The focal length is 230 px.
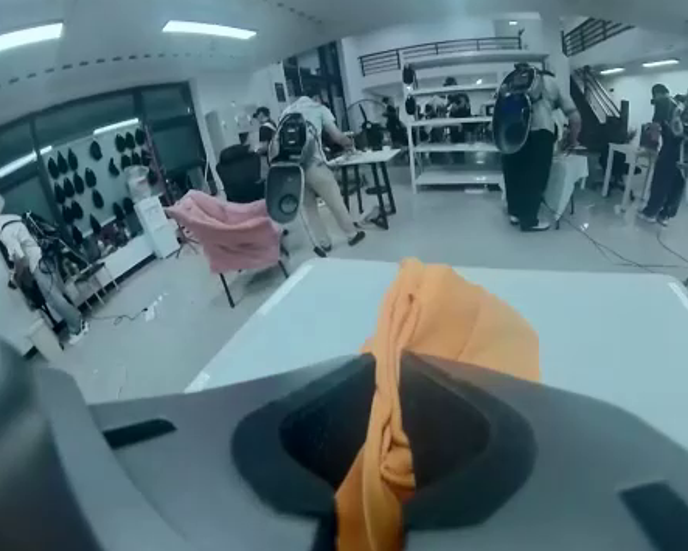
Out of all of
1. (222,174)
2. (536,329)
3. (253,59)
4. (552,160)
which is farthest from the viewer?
(253,59)

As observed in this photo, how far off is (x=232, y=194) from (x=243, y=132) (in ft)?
6.926

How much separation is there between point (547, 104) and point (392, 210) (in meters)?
1.873

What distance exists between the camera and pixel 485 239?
70.51 inches

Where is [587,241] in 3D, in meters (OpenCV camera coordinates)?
(2.092, -0.223, 1.359)

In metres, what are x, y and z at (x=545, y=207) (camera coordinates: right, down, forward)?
(1.907, -0.606, 1.656)

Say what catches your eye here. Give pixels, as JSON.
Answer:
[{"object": "orange cloth", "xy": [393, 466]}]

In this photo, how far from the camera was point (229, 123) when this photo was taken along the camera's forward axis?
3294 mm

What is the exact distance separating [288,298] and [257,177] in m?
2.280

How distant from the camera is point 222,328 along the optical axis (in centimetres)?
164.2

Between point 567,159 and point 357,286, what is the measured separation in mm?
2330

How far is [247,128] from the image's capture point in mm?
3616

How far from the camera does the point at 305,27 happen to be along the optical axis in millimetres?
2392

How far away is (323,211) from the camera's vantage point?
10.269ft

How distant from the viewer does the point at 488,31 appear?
13.788 ft

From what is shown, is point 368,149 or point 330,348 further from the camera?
point 368,149

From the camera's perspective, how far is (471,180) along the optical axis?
2.665 metres

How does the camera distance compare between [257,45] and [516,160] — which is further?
[257,45]
